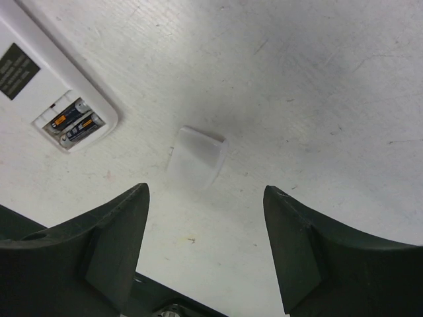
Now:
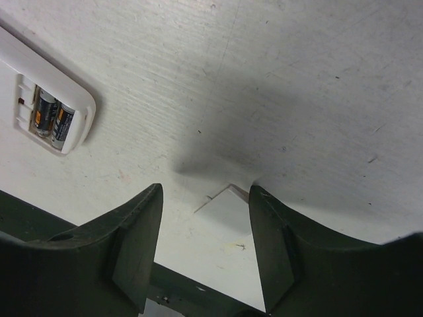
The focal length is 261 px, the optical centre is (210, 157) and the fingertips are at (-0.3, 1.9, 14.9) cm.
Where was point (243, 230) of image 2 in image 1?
[198, 226]
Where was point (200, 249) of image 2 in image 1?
[154, 242]
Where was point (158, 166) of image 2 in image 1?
[148, 172]
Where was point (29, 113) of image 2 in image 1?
[54, 116]
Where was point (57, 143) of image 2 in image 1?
[66, 143]
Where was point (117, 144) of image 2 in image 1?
[117, 151]
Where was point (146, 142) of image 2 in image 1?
[145, 153]
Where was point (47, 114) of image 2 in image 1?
[71, 119]
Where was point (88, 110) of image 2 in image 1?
[114, 125]
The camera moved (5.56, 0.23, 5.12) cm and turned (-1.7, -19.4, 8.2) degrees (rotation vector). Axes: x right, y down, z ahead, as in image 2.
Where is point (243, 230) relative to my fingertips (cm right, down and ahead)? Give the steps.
In image 1: (198, 226)
Lens distortion: small
Without the rotation = (198, 226) rotated by (1.7, 19.4, -8.2) degrees = (298, 215)
Shift in x = 298 - 243 = 55 px
Pixels from centre = 298 - 210 = 88 px
Depth = (focal length * move right - pixels from centre * move ahead) / shift = (261 * 5.56 - 88 * 5.12) / 55 = (1451.16 - 450.56) / 55 = 1000.6 / 55 = 18.2 cm
Right of the camera = (x - centre x) * depth / focal length = (243 - 210) * 18.2 / 261 = 2.3 cm
Down from the camera = (y - centre y) * depth / focal length = (230 - 157) * 18.2 / 261 = 5.1 cm
From the fingertips = (right, down, depth) - fingertips = (2.3, 5.1, 18.2) - (-0.3, 1.9, 14.9) = (2.6, 3.2, 3.3) cm
Between the fingers? no
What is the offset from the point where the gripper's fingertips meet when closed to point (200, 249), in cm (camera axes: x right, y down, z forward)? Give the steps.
In image 1: (154, 242)
Lens distortion: small
Without the rotation = (154, 242) rotated by (1.7, 19.4, -8.2) degrees = (255, 234)
Shift in x = 255 - 200 = 55 px
Pixels from centre = 255 - 210 = 45 px
Depth = (focal length * move right - pixels from centre * move ahead) / shift = (261 * 5.56 - 45 * 5.12) / 55 = (1451.16 - 230.4) / 55 = 1220.76 / 55 = 22.2 cm
Right of the camera = (x - centre x) * depth / focal length = (200 - 210) * 22.2 / 261 = -0.9 cm
Down from the camera = (y - centre y) * depth / focal length = (249 - 157) * 22.2 / 261 = 7.8 cm
From the fingertips = (right, down, depth) - fingertips = (-0.9, 7.8, 22.2) - (-0.3, 1.9, 14.9) = (-0.6, 5.9, 7.3) cm
Between the fingers? no
